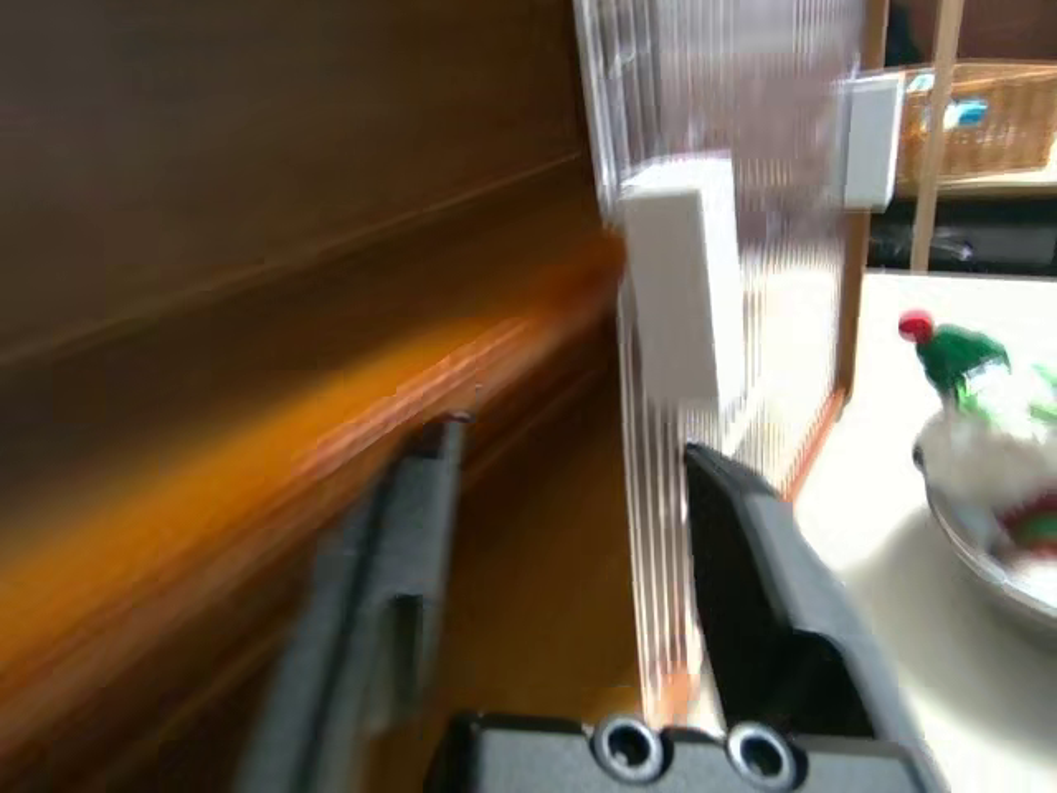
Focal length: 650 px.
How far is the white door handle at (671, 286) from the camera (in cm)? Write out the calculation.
True size ≈ 2.2 cm
Opposite edges: (633, 289), (740, 281)
Size in pixels = √((740 - 633)² + (289 - 281)²) = 107 px
Distance from the camera = focal length · true size / size in pixels = 650 · 2.2 / 107 = 13.4 cm
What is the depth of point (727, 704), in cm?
8.2
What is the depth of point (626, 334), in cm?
16.3
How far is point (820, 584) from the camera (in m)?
0.078
